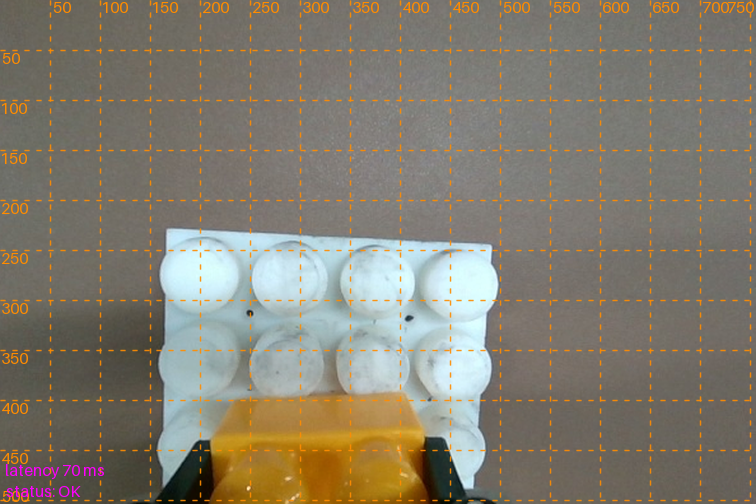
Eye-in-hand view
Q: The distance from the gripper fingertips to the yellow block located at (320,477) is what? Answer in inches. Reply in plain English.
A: 0.7 inches, roughly.
